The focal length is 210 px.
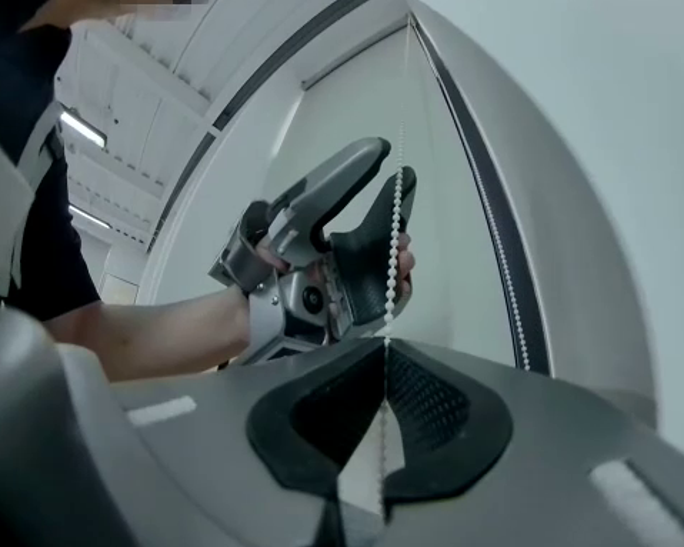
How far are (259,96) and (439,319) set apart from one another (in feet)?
3.718

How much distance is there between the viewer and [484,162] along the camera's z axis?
26.3 centimetres

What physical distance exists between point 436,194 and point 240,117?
87.3cm

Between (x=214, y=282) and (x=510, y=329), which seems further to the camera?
(x=214, y=282)

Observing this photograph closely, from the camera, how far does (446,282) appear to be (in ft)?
0.896

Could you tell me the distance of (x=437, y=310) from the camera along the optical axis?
0.273m

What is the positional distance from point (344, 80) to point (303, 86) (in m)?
0.445

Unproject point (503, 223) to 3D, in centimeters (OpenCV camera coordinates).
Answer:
(21.3, -6.2, 22.9)

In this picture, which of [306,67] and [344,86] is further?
[306,67]

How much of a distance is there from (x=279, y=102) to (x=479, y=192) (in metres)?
1.082

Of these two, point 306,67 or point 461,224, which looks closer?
point 461,224

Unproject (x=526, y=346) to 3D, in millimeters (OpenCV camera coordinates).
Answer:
(200, 92, 186)

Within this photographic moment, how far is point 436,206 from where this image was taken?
1.010ft

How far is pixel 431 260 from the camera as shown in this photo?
0.965ft

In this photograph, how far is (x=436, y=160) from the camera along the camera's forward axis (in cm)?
32.6

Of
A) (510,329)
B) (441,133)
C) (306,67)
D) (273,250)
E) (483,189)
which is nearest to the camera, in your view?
(273,250)

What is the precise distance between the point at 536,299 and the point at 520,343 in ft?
0.180

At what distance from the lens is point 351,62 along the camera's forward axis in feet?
2.503

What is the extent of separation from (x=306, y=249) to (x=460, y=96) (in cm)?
48.4

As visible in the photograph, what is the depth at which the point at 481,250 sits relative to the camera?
247mm

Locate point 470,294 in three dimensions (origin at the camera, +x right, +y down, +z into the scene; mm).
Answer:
(164, 33, 248)

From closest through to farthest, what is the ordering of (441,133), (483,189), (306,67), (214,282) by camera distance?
(483,189)
(441,133)
(214,282)
(306,67)

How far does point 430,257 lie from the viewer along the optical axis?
296 mm
